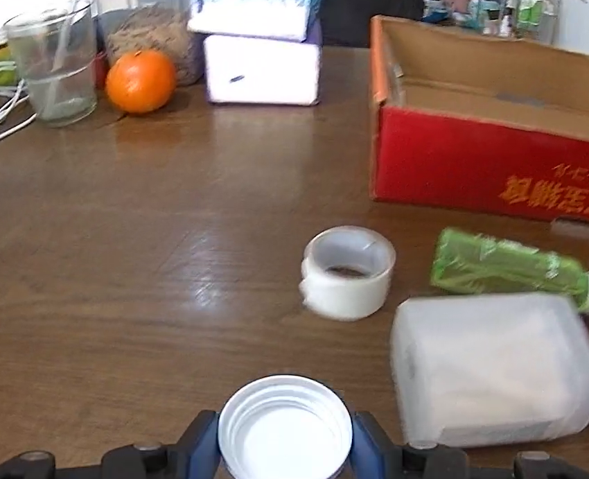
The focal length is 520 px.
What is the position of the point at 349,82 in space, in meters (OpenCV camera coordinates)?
(0.055, -0.160, 0.508)

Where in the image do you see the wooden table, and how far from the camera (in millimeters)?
(96, 265), 293 millimeters

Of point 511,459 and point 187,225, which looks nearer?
point 511,459

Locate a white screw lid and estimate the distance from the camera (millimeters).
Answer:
(285, 443), 127 millimeters

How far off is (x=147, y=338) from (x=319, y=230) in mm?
125

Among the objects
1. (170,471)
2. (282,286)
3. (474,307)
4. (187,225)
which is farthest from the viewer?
(187,225)

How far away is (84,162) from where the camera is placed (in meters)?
0.387

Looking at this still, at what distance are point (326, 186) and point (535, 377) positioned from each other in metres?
0.206

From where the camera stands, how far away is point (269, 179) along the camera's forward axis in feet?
1.194

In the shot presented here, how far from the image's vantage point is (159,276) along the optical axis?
0.937 feet

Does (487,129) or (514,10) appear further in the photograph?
(514,10)

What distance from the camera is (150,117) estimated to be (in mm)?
448

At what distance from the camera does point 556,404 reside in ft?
0.612

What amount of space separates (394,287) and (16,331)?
210mm

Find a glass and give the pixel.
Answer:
[55, 67]

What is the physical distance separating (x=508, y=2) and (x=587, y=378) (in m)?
1.978

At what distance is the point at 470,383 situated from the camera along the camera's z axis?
0.189 metres

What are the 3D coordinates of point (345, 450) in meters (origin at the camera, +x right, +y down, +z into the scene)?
(0.013, 0.053, 0.123)

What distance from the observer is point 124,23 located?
0.464m

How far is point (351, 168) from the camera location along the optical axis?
376 mm
